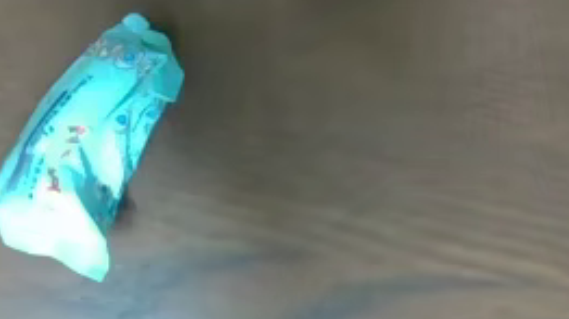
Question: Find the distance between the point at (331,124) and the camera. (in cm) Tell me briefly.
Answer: Along the camera's viewing axis, the point at (331,124) is 36.0 centimeters out.

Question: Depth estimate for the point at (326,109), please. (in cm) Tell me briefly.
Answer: Relative to the camera, the point at (326,109) sits at a depth of 36.1 centimeters.

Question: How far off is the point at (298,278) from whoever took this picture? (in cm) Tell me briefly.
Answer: The point at (298,278) sits 34.9 centimeters from the camera.

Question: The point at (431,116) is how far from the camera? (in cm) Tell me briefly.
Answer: The range from the camera to the point at (431,116) is 36.8 centimeters.

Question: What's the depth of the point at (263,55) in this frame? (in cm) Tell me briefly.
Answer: From the lens, the point at (263,55) is about 36.1 centimeters away.

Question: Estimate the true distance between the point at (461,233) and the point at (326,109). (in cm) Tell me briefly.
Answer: Between the point at (461,233) and the point at (326,109), the distance is 9.2 centimeters.

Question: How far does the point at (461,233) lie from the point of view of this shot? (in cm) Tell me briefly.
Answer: From the viewpoint of this photo, the point at (461,233) is 36.2 centimeters away.

